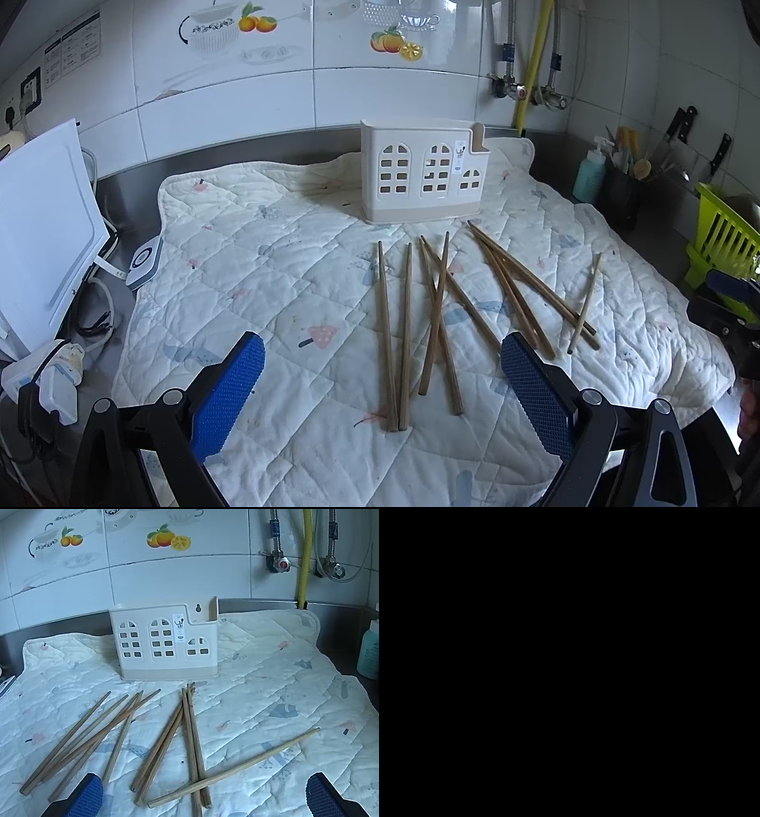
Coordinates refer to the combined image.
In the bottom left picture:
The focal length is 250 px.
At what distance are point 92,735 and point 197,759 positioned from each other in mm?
165

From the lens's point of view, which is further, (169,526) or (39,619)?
(39,619)

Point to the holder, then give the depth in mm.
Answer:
[166,642], 441 mm

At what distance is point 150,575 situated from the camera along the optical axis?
1.864 feet

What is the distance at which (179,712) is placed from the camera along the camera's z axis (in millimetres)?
367

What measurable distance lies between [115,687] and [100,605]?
0.850 feet

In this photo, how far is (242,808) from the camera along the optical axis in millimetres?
211

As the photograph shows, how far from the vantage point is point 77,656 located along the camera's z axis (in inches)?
24.03

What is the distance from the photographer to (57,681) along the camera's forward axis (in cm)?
51.8

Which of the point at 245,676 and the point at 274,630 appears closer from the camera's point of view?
the point at 245,676

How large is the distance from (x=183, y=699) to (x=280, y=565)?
0.337 metres

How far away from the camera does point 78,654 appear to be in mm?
611

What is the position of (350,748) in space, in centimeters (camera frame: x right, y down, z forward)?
(20.7, 10.2, 25.9)

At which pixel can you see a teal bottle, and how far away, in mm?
(372,650), 414 mm

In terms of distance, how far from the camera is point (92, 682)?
487 mm

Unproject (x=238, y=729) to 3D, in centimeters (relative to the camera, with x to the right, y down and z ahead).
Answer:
(6.6, 8.8, 32.3)

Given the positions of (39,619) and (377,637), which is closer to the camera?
(377,637)

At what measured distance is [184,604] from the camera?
0.410 m

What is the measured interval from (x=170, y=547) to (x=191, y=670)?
0.299 meters
